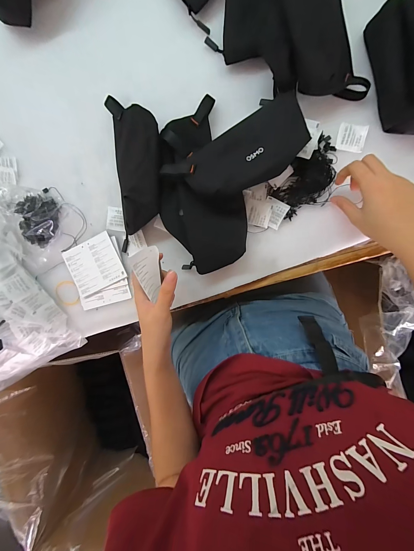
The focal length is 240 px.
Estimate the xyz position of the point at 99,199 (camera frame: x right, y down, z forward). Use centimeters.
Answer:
(-19.6, -13.8, 44.0)

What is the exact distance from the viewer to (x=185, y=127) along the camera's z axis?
37.2 centimetres

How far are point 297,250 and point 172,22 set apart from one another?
42.3 centimetres

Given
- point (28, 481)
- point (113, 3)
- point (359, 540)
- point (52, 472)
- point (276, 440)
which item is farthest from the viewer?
point (52, 472)

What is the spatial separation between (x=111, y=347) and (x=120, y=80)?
63.2cm

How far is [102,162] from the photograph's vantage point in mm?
429

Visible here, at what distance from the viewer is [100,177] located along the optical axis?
0.436 m

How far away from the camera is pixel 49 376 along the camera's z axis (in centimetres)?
85.9

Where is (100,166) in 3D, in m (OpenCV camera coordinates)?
(-0.191, -0.195, 0.433)

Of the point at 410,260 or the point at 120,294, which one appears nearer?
the point at 410,260

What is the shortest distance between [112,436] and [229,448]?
1.098 meters

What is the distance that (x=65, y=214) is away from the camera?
44.8 centimetres

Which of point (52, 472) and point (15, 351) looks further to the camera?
point (52, 472)

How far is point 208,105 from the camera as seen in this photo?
1.266ft

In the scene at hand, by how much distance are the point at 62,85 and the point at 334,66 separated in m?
0.438

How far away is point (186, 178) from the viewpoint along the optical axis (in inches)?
13.74

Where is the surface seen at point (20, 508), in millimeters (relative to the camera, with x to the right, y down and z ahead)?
(-578, 723, 748)

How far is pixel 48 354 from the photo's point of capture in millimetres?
469

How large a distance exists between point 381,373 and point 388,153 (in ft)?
1.641

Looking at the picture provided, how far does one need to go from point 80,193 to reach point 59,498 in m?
1.138

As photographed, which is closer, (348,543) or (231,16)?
(348,543)

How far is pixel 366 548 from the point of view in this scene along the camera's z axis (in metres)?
0.159

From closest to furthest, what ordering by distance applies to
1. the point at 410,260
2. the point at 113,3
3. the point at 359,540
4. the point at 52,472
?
the point at 359,540 → the point at 410,260 → the point at 113,3 → the point at 52,472
